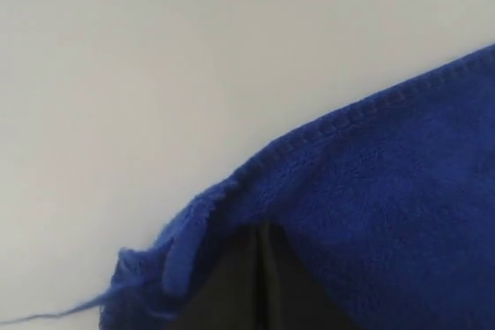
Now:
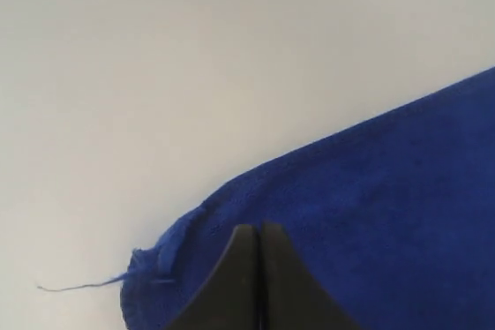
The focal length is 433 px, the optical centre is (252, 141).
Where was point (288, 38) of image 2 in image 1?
out of view
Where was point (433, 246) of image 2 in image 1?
out of view
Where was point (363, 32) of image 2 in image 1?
out of view
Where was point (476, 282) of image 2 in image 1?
out of view
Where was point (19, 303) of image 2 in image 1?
out of view
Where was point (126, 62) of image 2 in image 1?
out of view
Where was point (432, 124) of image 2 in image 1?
out of view
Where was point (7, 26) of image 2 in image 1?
out of view
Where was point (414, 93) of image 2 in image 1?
out of view
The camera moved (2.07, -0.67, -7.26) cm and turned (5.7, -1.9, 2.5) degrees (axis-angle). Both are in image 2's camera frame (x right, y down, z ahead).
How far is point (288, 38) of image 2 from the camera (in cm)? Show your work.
Match in image 1: out of view, so can't triangulate
Depth by eye: about 22.6 cm
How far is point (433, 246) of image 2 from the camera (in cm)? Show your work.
Match in image 1: out of view, so can't triangulate
Depth by eye: about 21.5 cm
